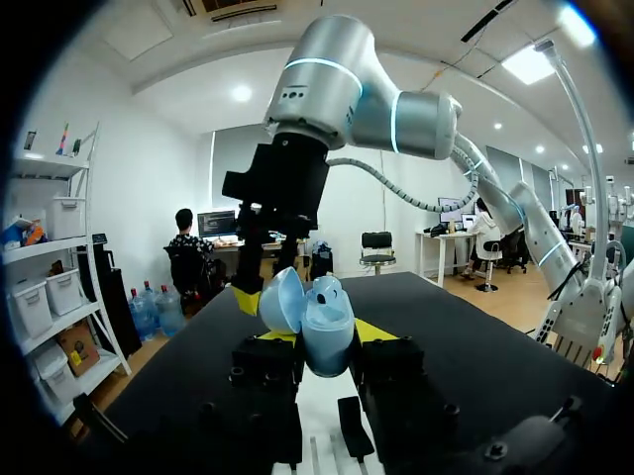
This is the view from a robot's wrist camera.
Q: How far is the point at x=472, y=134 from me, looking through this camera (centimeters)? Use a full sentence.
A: In this image, the depth of the point at x=472, y=134 is roughly 269.0 centimeters.
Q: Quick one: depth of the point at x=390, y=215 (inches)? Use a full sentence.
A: The camera is separated from the point at x=390, y=215 by 114.9 inches.
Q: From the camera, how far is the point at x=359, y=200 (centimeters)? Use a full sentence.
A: The point at x=359, y=200 appears at a camera distance of 288.2 centimeters.
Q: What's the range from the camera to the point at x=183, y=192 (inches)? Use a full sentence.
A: Looking through the camera, the point at x=183, y=192 is about 94.3 inches away.
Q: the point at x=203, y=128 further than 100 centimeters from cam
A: yes
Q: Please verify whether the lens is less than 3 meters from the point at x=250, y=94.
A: yes
